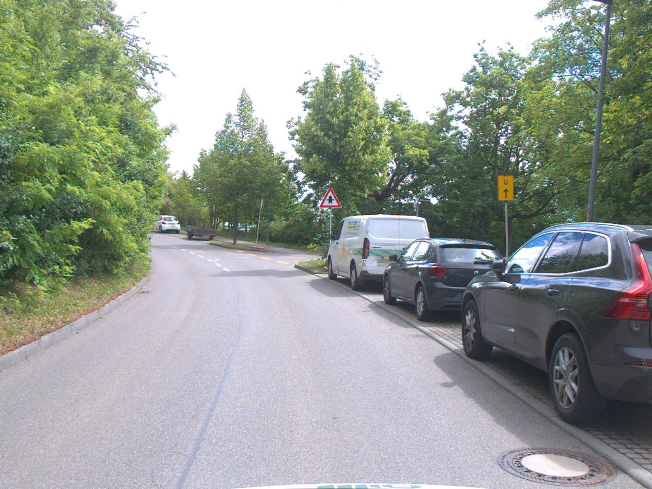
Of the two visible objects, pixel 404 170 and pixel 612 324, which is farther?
pixel 404 170

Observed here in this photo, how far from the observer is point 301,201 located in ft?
169

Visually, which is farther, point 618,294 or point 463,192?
point 463,192

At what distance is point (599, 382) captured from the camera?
517 cm

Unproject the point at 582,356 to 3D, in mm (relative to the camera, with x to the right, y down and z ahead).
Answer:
(2128, 887, 5429)

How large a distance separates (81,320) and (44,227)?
67.8 inches

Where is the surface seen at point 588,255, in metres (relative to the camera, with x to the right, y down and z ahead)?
(2.28, 0.09, 5.70)

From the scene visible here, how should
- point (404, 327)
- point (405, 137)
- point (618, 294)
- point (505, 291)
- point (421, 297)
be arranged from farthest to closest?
point (405, 137) > point (421, 297) > point (404, 327) > point (505, 291) > point (618, 294)

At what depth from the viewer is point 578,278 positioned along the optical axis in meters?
5.66

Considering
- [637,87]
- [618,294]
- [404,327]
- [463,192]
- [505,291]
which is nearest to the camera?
[618,294]

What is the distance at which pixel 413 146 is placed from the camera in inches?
1664

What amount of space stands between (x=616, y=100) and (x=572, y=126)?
24.8 feet

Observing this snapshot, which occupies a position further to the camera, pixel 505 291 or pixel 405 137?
pixel 405 137

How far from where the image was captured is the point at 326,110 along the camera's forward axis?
81.0 feet

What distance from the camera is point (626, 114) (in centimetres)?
1485

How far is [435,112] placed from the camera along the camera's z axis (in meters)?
48.9

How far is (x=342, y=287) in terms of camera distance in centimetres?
1873

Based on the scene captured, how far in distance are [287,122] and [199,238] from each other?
11567 mm

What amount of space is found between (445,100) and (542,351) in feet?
128

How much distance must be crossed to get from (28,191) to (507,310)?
7.34 meters

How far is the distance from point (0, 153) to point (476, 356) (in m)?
6.79

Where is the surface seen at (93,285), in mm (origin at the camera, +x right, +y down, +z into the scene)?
(-4930, 817, 14058)

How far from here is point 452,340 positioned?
31.7 ft
